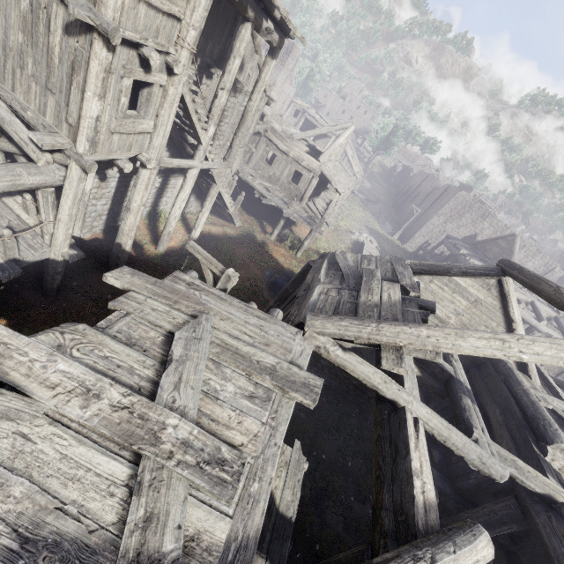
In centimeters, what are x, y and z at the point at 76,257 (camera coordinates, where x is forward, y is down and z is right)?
(847, -73, -618)

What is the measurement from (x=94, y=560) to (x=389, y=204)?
56928 millimetres

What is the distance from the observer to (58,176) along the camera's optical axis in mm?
7316

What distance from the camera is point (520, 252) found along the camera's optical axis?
34.5 meters

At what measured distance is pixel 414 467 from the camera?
4.30 meters

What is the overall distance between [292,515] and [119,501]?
4.70m

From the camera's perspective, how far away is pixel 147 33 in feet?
21.4

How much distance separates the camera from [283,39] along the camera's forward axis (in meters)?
10.3

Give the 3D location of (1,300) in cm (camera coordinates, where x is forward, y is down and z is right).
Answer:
(831, 53, -827)

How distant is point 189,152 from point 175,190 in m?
2.38

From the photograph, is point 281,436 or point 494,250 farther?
point 494,250

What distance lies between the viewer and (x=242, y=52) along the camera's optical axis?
9.05 metres

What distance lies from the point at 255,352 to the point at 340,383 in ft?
30.0

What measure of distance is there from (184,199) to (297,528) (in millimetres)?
11947

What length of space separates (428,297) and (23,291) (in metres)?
13.0

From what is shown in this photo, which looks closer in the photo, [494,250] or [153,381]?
[153,381]

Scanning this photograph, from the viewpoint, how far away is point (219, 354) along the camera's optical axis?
4.01m

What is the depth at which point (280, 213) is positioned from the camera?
70.9ft

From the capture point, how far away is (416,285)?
7074 millimetres

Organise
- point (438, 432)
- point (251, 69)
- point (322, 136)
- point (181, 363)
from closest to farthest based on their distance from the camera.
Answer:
point (181, 363), point (438, 432), point (251, 69), point (322, 136)

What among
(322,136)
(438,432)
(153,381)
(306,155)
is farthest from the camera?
(322,136)

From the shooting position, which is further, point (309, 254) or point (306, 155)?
point (309, 254)

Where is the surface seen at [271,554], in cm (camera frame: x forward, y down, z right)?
(512, 495, -18)
